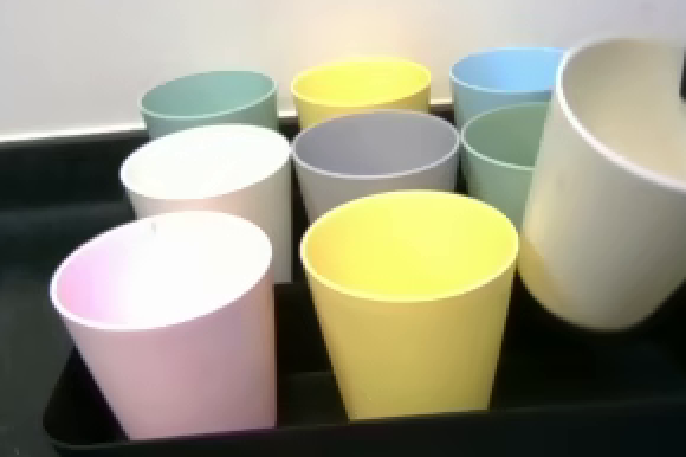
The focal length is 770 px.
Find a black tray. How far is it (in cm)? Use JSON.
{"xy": [668, 413], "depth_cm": 26.9}
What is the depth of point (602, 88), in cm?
26.7
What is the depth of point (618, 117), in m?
0.272
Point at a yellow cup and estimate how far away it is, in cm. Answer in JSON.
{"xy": [410, 252], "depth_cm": 31.2}
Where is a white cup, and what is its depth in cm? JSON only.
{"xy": [637, 185], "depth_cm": 23.0}
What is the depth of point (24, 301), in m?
0.418
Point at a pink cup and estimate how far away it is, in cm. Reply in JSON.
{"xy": [164, 282], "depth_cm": 30.0}
